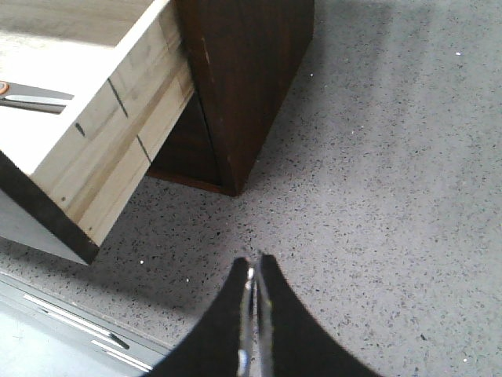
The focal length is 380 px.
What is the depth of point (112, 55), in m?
0.182
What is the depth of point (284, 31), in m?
0.354
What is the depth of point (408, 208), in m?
0.312
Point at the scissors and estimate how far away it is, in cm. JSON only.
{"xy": [27, 97], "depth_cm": 24.4}
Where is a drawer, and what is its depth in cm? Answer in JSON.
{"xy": [74, 165], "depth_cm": 16.1}
